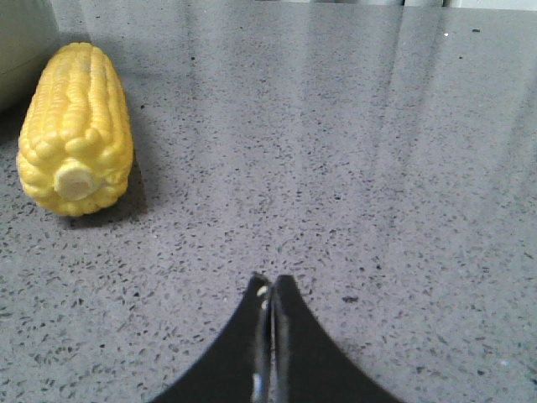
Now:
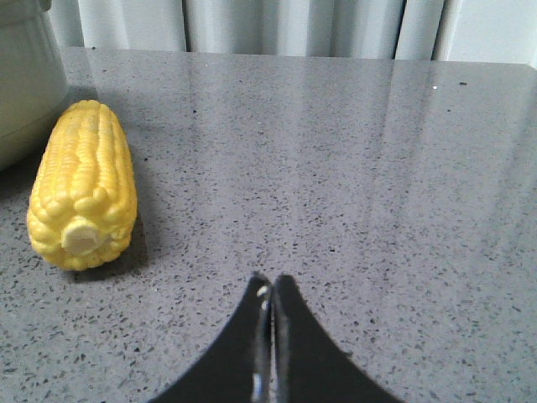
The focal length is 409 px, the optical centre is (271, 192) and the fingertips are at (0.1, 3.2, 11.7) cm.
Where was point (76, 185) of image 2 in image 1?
[67, 125]
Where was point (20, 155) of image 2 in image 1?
[9, 101]
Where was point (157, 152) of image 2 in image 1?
[154, 99]
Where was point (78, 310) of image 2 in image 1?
[75, 256]
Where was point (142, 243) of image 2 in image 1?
[140, 191]
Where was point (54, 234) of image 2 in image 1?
[45, 177]
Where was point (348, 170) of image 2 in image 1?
[355, 118]
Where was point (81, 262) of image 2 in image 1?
[76, 207]
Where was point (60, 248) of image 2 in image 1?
[53, 192]
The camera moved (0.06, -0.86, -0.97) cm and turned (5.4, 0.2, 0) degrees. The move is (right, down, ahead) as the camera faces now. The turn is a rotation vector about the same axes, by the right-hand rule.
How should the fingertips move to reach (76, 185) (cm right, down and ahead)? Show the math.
Match in image 1: (67, 125)
Lens distortion: small
Without the rotation = (67, 125) rotated by (-5.4, -0.2, 0) degrees = (67, 164)
Parallax in y = 164 - 185 = -21 px
Pixels from centre = 164 - 192 = -28 px
Depth = (focal length × move down - pixels from centre × move ahead) / parallax = (409 × (-0.86) - (-28) × (-0.97)) / (-21) = (-351.74 - 27.16) / (-21) = -378.9 / (-21) = 18.0 cm
Right of the camera = (x - centre x) × depth / focal length = (76 - 271) × 18.0 / 409 = -8.6 cm
Down from the camera = (y - centre y) × depth / focal length = (185 - 192) × 18.0 / 409 = -0.3 cm
Offset = (right, down, depth) - fingertips = (-8.6, -0.3, 18.0) - (0.1, 3.2, 11.7) = (-8.7, -3.5, 6.3) cm
Between the fingers? no
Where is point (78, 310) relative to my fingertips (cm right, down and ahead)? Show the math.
Match in image 1: (75, 256)
Lens distortion: small, but the shift is too small to rely on once the turn is undone
Depth ≈ 18.7 cm
Right of the camera ≈ -8.7 cm
Down from the camera ≈ 5.3 cm
Offset = (right, down, depth) - fingertips = (-8.7, 5.3, 18.7) - (0.1, 3.2, 11.7) = (-8.8, 2.1, 7.0) cm
Between the fingers? no
